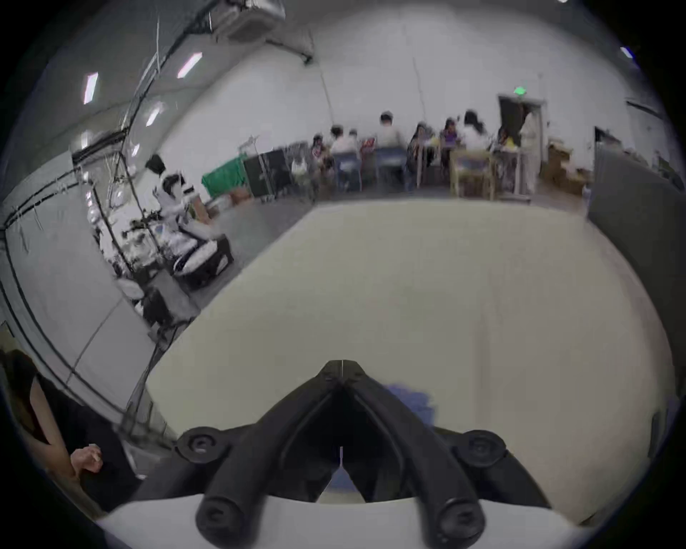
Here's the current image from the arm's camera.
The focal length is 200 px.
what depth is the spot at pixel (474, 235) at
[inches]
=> Around 28.9in.
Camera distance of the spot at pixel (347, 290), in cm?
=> About 63.5cm from the camera.
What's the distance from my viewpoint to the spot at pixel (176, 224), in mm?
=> It's roughly 1645mm from the lens.
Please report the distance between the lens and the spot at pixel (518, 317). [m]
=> It's roughly 0.392m from the lens.
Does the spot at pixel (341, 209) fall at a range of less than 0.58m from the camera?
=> nope
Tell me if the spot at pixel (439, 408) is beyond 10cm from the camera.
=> yep
